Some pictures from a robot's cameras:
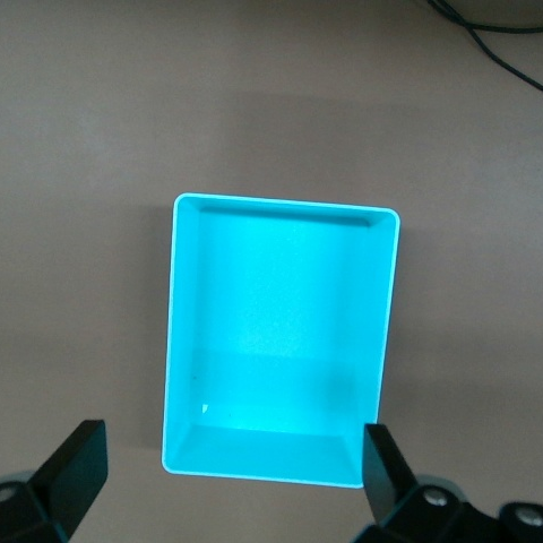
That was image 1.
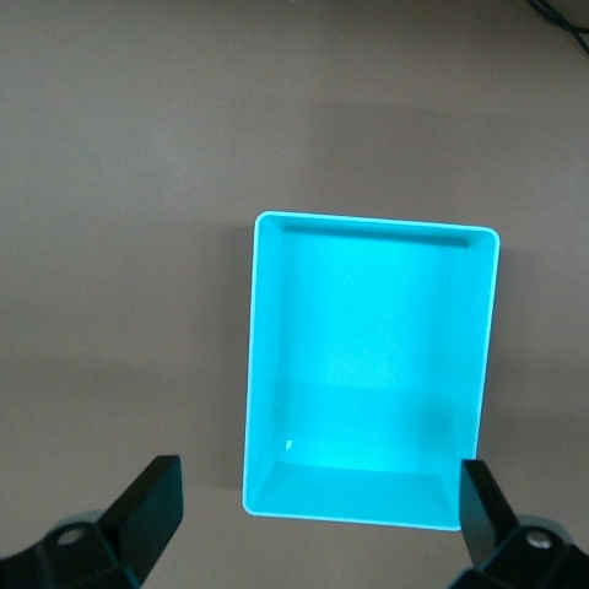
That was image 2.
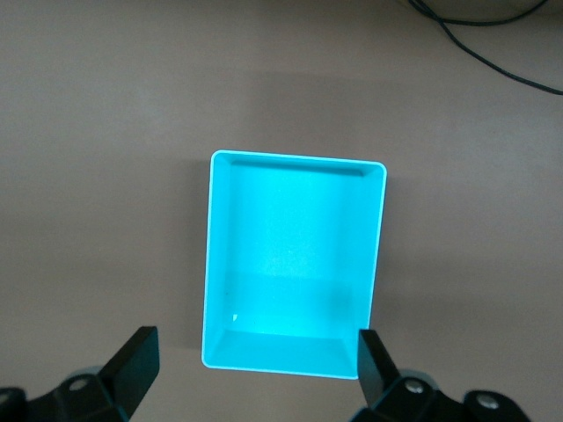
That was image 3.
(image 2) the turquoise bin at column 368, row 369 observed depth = 0.587 meters.
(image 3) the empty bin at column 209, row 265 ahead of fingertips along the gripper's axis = 0.333 meters.
